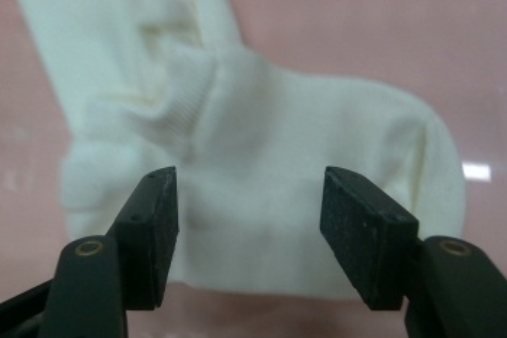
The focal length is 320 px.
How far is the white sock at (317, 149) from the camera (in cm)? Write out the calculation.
Physical size: about 13.0 cm
Edges: (71, 149), (454, 149)
Size in the image = 454 - 71 = 383 px
Distance from the camera = focal length * physical size / size in the image = 320 * 13.0 / 383 = 10.9 cm
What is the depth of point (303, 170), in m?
0.12
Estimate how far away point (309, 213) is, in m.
0.11
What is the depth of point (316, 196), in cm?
10.9
